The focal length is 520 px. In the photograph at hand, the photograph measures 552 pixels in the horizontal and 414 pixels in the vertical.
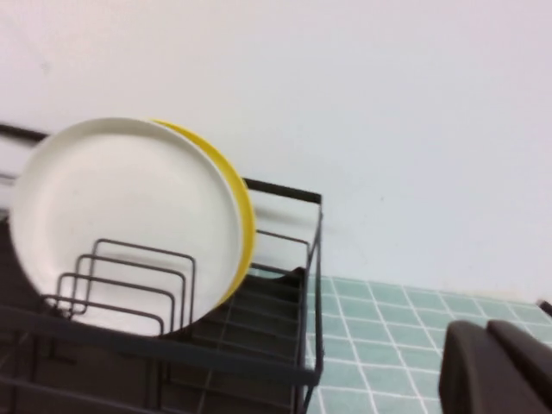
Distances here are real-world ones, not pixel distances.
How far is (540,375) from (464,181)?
0.56 m

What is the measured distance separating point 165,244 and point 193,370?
111 mm

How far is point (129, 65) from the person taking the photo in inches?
21.39

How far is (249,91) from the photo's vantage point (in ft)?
1.83

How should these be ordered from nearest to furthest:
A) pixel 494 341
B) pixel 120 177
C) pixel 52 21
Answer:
pixel 494 341 < pixel 120 177 < pixel 52 21

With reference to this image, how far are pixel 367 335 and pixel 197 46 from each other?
0.35 meters

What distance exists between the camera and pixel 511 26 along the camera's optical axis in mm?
535

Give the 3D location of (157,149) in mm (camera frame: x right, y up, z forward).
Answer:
(-87, 50, 409)

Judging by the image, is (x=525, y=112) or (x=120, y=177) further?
(x=525, y=112)

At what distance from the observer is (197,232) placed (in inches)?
16.66

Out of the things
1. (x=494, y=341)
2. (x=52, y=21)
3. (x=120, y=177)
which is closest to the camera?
(x=494, y=341)

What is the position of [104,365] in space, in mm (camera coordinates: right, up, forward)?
(-135, -125, 431)

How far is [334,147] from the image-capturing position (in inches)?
23.07

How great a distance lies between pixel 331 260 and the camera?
649mm

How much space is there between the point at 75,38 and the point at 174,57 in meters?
0.10

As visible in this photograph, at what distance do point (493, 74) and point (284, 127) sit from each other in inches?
8.96

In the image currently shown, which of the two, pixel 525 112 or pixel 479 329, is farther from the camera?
pixel 525 112

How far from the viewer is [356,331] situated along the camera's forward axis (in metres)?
0.56

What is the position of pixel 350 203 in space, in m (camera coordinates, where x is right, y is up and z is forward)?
(0.097, 0.011, 0.617)

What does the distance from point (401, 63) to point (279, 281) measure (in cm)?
26.9

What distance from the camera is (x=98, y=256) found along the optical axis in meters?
0.43

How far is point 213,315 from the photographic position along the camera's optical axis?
1.686ft
